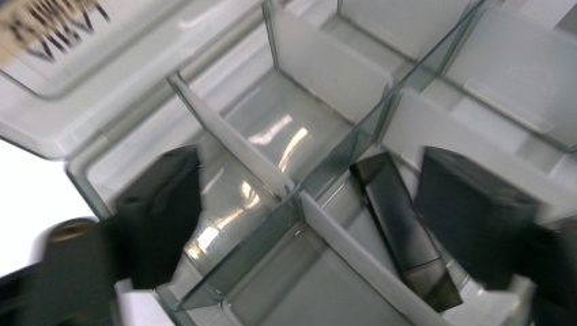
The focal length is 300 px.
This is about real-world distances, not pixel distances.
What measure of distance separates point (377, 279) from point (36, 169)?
0.563ft

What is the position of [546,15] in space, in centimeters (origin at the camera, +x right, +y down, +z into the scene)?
(13.5, -7.7, 15.4)

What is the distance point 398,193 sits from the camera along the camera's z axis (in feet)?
0.380

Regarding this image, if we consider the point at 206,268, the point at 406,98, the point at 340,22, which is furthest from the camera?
the point at 340,22

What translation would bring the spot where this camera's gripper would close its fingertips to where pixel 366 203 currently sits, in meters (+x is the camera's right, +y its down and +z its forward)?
(0.022, 0.014, 0.007)

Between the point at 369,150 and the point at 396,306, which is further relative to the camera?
the point at 369,150

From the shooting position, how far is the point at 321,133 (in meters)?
0.140

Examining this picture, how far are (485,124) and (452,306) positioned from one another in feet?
0.266

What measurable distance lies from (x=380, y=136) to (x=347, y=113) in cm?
1.8

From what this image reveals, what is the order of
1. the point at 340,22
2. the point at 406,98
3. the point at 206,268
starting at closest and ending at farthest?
the point at 406,98
the point at 206,268
the point at 340,22

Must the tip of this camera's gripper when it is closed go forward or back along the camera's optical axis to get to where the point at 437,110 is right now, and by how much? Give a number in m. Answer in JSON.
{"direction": "back", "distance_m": 0.020}

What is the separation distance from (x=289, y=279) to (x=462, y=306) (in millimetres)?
65

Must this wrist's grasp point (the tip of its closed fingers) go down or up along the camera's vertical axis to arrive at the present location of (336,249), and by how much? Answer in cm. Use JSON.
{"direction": "down", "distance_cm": 3.2}

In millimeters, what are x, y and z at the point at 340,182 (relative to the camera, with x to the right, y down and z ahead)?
(23, 8, 128)

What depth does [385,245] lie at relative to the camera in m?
0.113

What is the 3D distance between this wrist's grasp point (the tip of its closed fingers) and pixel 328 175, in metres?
0.006

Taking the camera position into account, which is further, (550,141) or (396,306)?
(550,141)

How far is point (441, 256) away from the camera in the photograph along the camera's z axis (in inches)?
4.18

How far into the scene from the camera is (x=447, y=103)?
13.9cm

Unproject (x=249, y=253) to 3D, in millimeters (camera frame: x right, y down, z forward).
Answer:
(-13, 29, 96)

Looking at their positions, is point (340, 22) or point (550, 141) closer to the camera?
point (550, 141)

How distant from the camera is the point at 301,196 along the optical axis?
3.45 inches

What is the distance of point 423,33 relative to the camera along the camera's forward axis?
0.440 feet

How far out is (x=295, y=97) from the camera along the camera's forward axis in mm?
149

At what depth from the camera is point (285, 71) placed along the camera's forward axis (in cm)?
15.2

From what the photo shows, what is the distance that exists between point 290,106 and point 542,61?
0.100 m

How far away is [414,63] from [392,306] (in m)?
0.116
